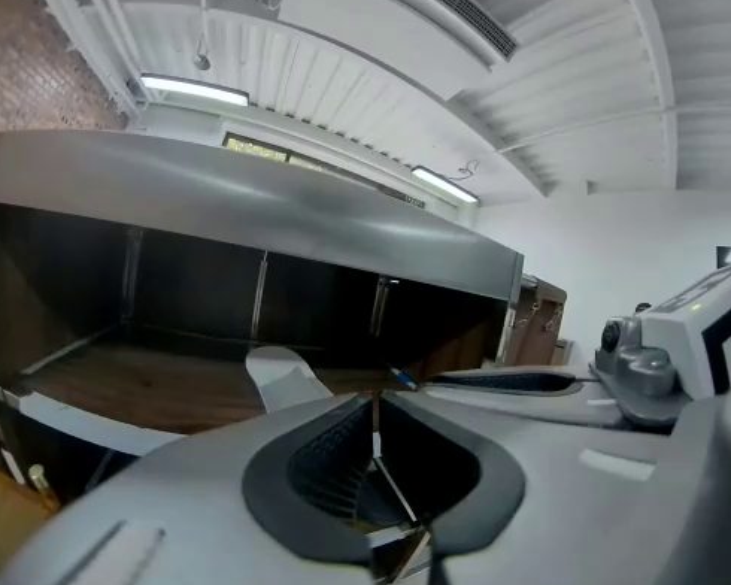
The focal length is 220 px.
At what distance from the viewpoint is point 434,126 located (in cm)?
222.7

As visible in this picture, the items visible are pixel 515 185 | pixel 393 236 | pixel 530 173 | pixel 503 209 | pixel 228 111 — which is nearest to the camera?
pixel 393 236

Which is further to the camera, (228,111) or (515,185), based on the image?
(515,185)

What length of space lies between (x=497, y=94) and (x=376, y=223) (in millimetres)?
2509

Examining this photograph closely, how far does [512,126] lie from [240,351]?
3.02 m

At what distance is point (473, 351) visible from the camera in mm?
366

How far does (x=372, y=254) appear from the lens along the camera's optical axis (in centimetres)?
21.1

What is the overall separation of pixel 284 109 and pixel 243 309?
312.0cm

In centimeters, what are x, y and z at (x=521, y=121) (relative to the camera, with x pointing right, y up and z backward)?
(162.6, 179.2, -169.5)

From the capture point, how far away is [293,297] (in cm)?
60.7

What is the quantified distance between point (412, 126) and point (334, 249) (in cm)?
300.6

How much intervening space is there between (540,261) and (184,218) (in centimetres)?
375.4

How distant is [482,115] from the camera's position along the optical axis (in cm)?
182.1

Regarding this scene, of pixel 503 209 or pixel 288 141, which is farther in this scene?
pixel 503 209

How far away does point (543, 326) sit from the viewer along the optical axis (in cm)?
41.3

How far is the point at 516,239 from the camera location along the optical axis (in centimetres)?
310.2

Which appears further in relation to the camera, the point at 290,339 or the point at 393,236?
the point at 290,339

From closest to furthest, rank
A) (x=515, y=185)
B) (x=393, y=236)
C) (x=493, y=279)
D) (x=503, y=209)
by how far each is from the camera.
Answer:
(x=393, y=236) → (x=493, y=279) → (x=515, y=185) → (x=503, y=209)

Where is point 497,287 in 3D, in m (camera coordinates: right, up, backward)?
(0.187, 0.007, -0.290)

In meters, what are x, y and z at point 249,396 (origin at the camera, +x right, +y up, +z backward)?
(-0.189, -0.170, -0.329)

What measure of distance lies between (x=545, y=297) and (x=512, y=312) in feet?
0.40

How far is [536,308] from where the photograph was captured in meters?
0.36

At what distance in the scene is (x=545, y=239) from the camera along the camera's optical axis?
2703mm
